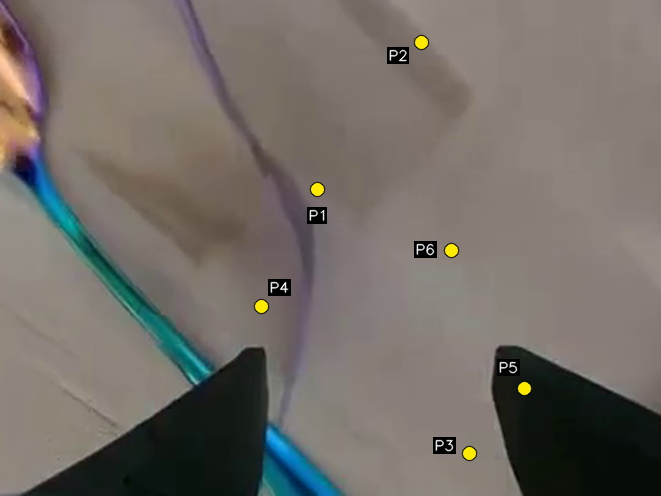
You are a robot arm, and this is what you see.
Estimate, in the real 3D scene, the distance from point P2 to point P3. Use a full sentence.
The 3D distance between point P2 and point P3 comes to 12.5 cm.
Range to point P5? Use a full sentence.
The z-distance from the camera to point P5 is 9.2 cm.
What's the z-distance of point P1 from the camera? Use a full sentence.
Looking through the camera, point P1 is about 15.8 cm away.
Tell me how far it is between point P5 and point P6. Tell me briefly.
Straight-line distance, point P5 to point P6: 7.9 cm.
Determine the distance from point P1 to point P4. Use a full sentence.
Point P1 and point P4 are 3.7 cm apart.
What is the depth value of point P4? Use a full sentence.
The depth of point P4 is 16.5 cm.
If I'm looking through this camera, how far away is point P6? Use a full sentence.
The scene depth at point P6 is 16.8 cm.
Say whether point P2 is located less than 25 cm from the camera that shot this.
Yes.
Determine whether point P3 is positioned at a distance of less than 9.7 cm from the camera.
No.
